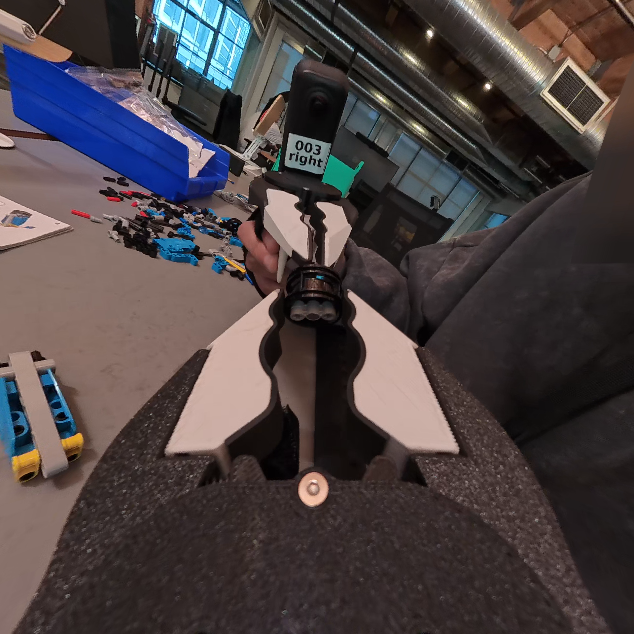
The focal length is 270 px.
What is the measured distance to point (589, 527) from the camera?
0.573ft

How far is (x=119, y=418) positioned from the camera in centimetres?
16.9

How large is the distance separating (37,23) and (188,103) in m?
5.642

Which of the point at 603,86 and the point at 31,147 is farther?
the point at 603,86

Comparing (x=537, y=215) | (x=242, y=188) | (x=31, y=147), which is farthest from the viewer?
(x=242, y=188)

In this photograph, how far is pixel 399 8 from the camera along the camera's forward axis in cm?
368.1

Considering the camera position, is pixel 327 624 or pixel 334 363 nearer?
pixel 327 624

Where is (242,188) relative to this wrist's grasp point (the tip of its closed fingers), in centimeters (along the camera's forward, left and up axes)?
(74.7, 25.1, 42.1)

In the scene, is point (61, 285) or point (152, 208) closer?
point (61, 285)

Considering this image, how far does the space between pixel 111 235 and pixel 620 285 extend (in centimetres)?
49.1

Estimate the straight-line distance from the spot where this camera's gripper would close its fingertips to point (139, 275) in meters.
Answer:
0.234

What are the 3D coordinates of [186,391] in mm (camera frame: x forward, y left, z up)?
(77, 38, -21)

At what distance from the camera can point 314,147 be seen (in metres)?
0.241

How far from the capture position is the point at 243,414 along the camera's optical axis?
0.070 meters

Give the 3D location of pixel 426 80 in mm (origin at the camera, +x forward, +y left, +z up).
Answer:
(4207, -1736, 3742)

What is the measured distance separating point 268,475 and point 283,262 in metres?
0.148

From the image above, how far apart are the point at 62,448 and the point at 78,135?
0.545 meters

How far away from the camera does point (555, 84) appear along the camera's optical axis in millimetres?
2696

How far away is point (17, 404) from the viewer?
0.455ft

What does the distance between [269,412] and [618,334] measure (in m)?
0.274

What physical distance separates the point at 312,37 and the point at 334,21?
1.009 metres

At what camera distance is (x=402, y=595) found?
1.56 inches

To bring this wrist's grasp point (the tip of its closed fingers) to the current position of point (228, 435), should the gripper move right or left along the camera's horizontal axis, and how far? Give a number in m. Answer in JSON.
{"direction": "left", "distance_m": 0.022}

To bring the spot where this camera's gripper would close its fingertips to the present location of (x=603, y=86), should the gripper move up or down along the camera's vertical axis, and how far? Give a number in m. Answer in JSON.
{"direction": "up", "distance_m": 2.562}

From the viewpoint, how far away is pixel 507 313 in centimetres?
26.9

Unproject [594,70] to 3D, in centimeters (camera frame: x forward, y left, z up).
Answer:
(308.7, -321.8, 286.1)

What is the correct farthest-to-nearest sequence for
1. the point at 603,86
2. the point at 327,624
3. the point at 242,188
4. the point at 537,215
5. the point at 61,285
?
the point at 603,86 > the point at 242,188 > the point at 537,215 > the point at 61,285 > the point at 327,624
